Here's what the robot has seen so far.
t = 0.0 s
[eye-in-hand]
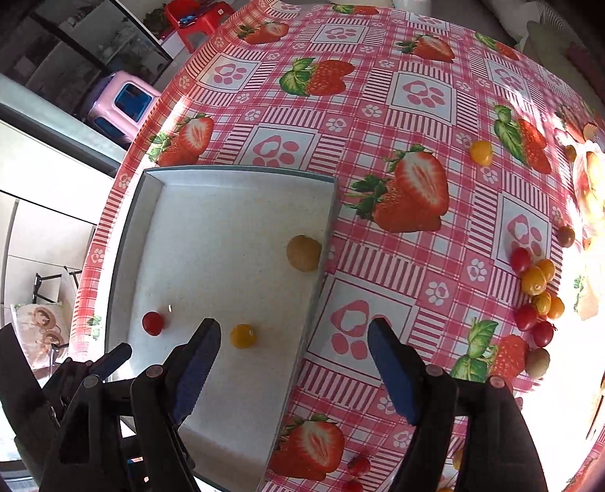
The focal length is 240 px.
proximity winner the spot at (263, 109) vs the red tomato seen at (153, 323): the red tomato seen at (153, 323)
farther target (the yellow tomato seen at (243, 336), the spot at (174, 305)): the spot at (174, 305)
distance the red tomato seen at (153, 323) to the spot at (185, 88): 287 millimetres
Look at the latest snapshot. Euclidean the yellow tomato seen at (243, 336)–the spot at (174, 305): 89 millimetres
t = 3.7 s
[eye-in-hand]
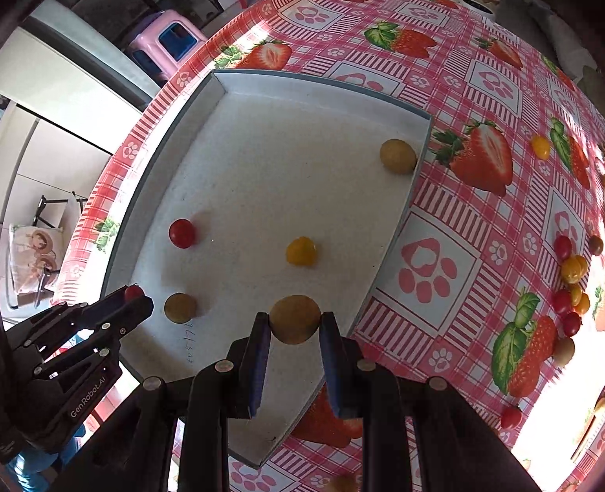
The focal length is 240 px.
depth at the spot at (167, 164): 193 millimetres
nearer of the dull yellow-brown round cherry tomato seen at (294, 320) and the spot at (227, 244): the dull yellow-brown round cherry tomato seen at (294, 320)
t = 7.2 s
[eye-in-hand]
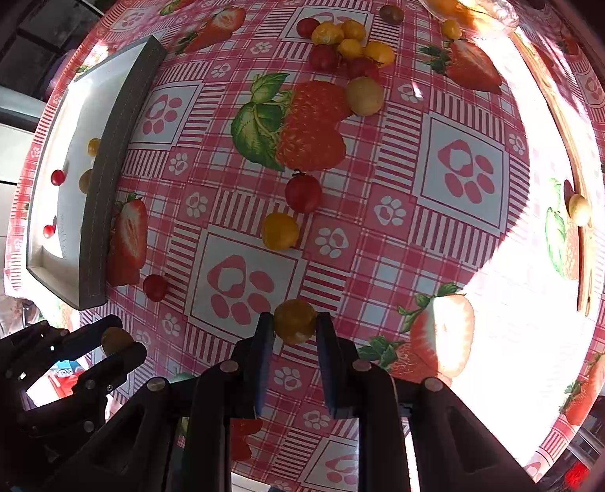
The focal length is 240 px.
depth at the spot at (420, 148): 136 millimetres
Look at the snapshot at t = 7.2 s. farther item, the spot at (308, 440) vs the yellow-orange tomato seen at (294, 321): the spot at (308, 440)
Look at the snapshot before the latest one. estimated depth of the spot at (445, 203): 158 millimetres
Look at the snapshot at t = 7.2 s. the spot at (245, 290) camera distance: 151 millimetres
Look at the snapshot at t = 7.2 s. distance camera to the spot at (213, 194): 157 millimetres
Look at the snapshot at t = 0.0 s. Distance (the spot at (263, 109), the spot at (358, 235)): 179 millimetres
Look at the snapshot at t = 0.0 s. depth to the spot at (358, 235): 187 millimetres
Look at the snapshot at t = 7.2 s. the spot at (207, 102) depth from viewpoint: 163 millimetres
